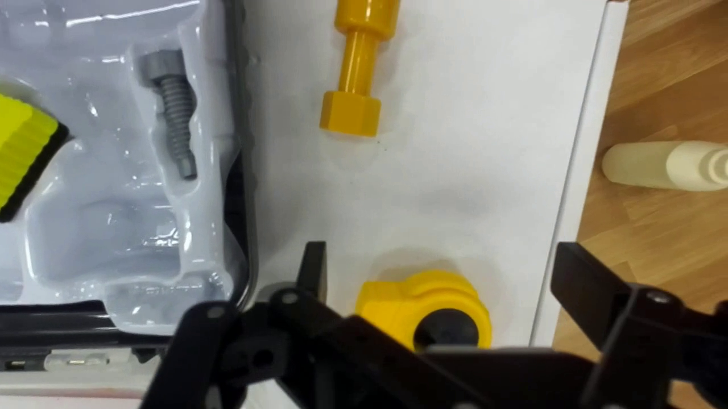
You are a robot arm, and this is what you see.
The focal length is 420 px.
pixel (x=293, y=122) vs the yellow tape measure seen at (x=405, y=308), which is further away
Pixel (x=293, y=122)

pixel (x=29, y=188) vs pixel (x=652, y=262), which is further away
Pixel (x=652, y=262)

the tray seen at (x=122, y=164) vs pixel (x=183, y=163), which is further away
The tray seen at (x=122, y=164)

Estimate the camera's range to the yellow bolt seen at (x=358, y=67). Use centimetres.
Approximately 19.1 cm

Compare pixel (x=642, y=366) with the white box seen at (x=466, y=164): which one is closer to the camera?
Pixel (x=642, y=366)

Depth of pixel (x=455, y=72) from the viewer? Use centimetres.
Approximately 20.7 cm

